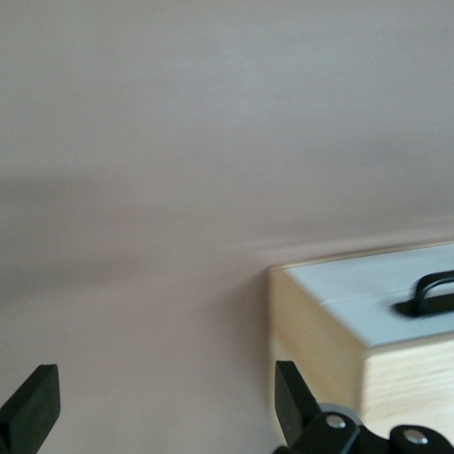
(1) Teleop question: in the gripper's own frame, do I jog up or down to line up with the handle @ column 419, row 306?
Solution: down
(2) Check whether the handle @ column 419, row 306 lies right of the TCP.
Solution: yes
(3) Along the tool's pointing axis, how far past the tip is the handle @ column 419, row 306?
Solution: approx. 172 mm
